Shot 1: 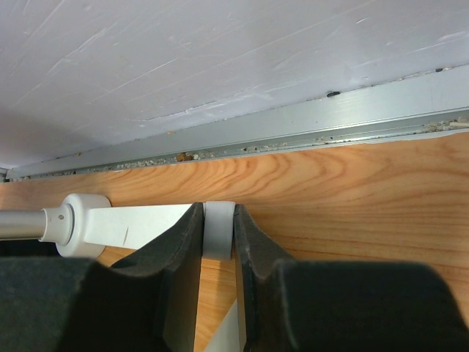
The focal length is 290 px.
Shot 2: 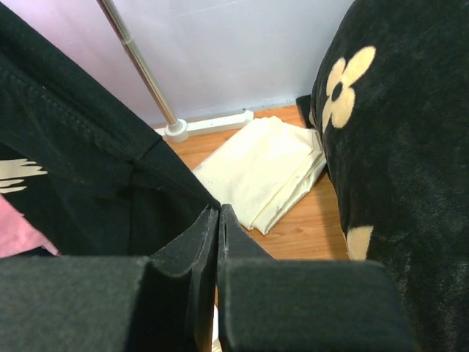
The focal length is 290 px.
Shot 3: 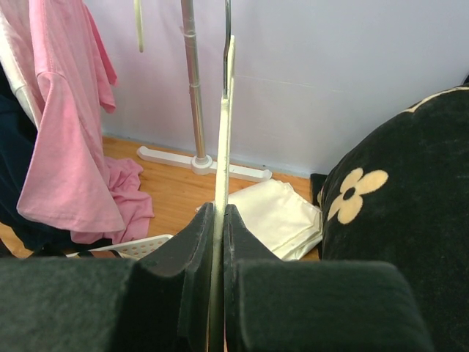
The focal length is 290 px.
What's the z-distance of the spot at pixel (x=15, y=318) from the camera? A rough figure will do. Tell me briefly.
The depth of the spot at pixel (x=15, y=318) is 30 mm.
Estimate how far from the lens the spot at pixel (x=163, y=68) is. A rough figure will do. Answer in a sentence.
The range from the camera to the spot at pixel (x=163, y=68) is 725 mm.
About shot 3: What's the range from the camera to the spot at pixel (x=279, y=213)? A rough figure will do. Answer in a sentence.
The range from the camera to the spot at pixel (x=279, y=213) is 642 mm.
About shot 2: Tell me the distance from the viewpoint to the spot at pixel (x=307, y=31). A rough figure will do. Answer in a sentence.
The distance from the camera to the spot at pixel (x=307, y=31) comes out to 586 mm.
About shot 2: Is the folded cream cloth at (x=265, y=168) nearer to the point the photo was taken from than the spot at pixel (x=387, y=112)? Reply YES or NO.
NO
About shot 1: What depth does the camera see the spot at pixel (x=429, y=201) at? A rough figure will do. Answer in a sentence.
Along the camera's viewing axis, the spot at pixel (x=429, y=201) is 106 mm out.
